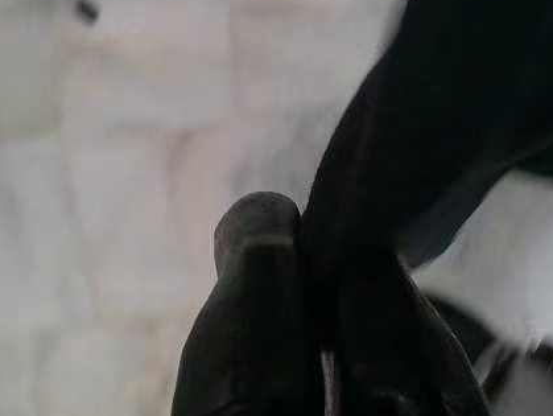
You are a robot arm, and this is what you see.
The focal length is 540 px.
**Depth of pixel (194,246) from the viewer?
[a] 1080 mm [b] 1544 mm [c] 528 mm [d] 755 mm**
d

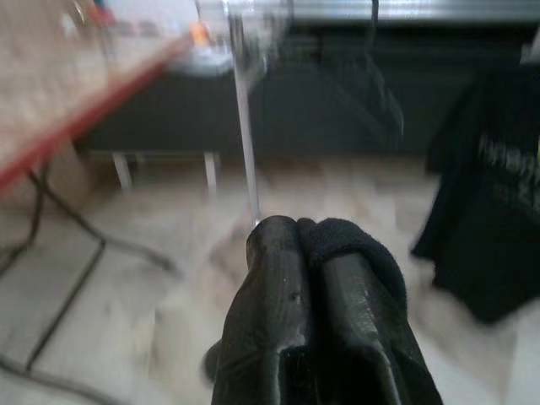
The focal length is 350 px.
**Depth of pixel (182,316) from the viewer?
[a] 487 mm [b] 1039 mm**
b

